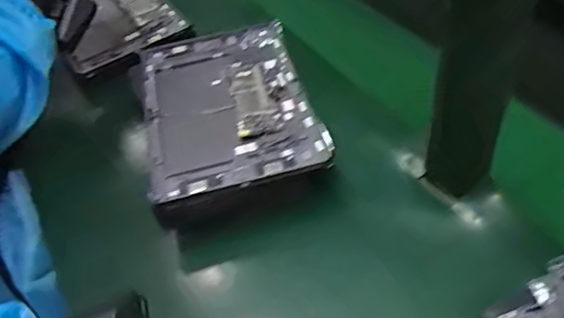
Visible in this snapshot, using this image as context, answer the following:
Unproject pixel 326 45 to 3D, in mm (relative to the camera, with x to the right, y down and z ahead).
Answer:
(103, -260, 1208)

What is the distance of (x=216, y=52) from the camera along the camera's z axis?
61.6 cm

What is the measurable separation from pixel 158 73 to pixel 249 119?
147mm

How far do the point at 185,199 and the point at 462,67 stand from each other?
0.869 ft

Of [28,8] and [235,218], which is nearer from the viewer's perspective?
[235,218]

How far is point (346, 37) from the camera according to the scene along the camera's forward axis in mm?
1215

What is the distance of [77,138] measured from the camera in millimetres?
643

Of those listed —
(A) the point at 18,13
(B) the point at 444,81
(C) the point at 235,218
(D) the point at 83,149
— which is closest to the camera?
(B) the point at 444,81

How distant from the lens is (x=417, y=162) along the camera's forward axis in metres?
0.539

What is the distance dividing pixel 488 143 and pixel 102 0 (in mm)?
569

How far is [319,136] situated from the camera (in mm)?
515

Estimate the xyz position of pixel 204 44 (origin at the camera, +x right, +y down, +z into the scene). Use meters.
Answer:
(-0.093, -0.136, 0.629)

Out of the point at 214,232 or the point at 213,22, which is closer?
the point at 214,232

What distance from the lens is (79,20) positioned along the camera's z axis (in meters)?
0.710

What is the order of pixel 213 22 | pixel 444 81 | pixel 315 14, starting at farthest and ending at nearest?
1. pixel 315 14
2. pixel 213 22
3. pixel 444 81

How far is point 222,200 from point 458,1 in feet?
0.850

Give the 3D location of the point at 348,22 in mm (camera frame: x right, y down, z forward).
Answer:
(150, -308, 1190)

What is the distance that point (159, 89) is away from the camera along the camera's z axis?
590 mm

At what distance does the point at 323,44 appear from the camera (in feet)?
3.941

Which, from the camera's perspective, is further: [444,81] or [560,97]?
[560,97]

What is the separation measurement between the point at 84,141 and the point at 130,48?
0.496ft

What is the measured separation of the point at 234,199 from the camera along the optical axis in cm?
48.3

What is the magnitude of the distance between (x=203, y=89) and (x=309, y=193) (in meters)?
0.184
